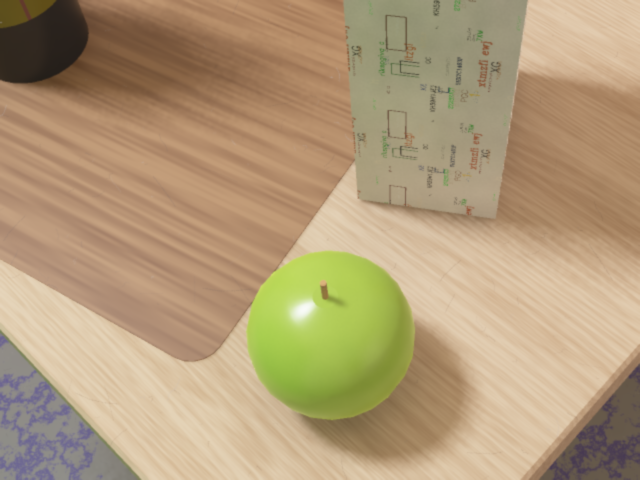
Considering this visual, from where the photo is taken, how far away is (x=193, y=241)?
43.2cm

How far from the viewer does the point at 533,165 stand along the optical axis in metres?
0.44

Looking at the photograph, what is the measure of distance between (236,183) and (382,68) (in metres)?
0.12

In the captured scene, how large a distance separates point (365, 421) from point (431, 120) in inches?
4.87

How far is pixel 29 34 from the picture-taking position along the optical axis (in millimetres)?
467

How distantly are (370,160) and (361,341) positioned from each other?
0.329ft

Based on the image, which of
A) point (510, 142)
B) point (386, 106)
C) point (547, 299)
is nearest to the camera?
point (386, 106)

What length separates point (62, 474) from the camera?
101.9cm

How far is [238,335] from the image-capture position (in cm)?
40.5

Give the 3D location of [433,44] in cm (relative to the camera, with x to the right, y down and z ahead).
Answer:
(4.1, -7.1, 34.1)

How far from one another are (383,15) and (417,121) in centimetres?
5.8

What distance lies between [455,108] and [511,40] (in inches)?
1.73

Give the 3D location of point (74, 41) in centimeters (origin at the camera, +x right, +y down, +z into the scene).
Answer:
(-12.8, -10.3, 49.1)

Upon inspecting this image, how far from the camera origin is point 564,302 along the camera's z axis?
1.319 ft

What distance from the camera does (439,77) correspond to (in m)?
0.35

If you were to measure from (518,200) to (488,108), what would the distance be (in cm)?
8.0

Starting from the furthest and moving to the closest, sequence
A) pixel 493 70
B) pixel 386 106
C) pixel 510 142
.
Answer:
pixel 510 142
pixel 386 106
pixel 493 70

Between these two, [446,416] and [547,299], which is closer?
[446,416]

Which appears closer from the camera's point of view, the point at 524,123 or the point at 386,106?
the point at 386,106

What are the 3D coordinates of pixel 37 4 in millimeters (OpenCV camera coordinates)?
(-137, -114, 457)

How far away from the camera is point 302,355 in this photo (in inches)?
13.34

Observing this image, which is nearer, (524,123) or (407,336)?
(407,336)

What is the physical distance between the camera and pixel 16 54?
0.47 meters
